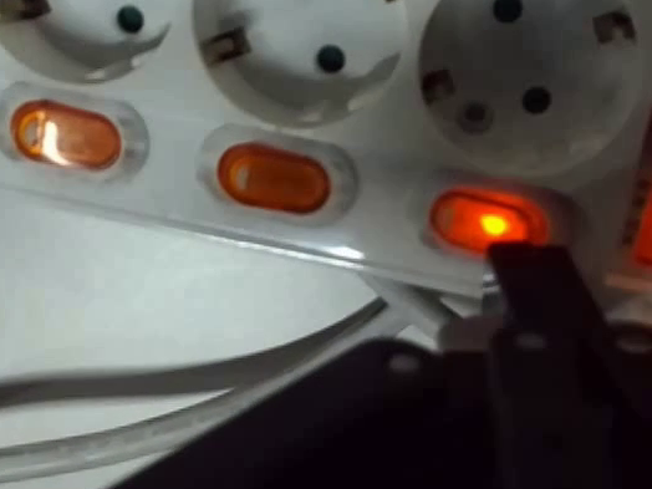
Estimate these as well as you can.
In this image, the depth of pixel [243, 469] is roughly 0.10 metres.
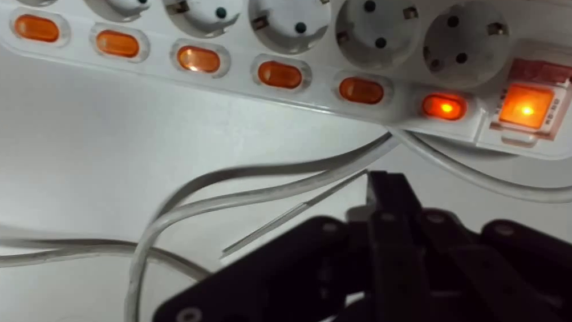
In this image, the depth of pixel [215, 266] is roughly 0.32 metres.
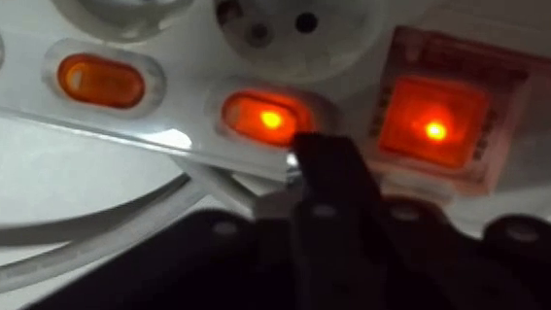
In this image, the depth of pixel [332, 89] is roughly 0.18 metres.
